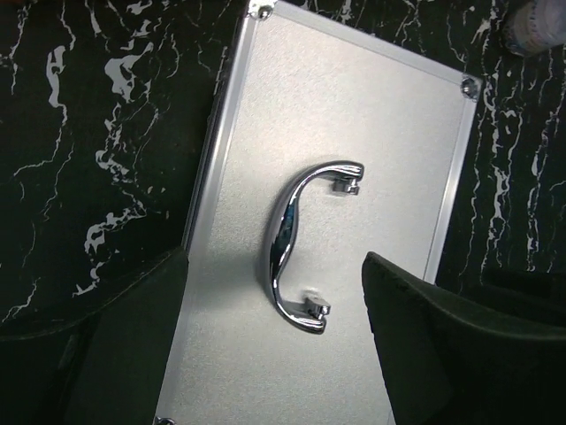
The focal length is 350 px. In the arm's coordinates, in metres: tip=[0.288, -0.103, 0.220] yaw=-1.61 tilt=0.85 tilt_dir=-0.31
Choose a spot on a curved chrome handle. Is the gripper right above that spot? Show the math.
Curved chrome handle: at (305, 316)
Where the gripper would land: (252, 246)
Offset right in the picture ≈ 0.030 m
Offset up in the picture ≈ -0.041 m
Picture right, in the arm's axes = (cos(yaw), sin(yaw)) = (cos(-1.61), sin(-1.61)) = (-0.039, -0.999)
Picture up, in the arm's axes = (-sin(yaw), cos(yaw)) = (0.999, -0.039)
Move = offset right × picture right + offset up × picture up = 0.030 × (-0.039, -0.999) + (-0.041) × (0.999, -0.039) = (-0.042, -0.028) m
Target = tip + move = (0.288, -0.103) + (-0.042, -0.028) = (0.246, -0.131) m
Distance to move = √((-0.042)² + (-0.028)²) = 0.050 m
Lined up (within 0.02 m)? 0.050 ≥ 0.02, so no
